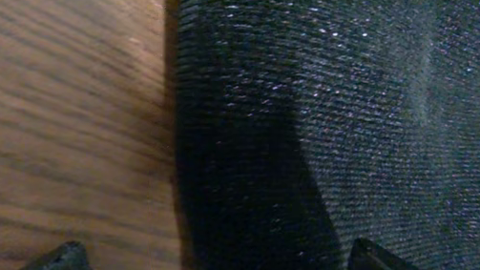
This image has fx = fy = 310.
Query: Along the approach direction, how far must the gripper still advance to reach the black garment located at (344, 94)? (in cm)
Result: Approx. 5.9 cm.
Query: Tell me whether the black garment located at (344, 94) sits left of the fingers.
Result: No.
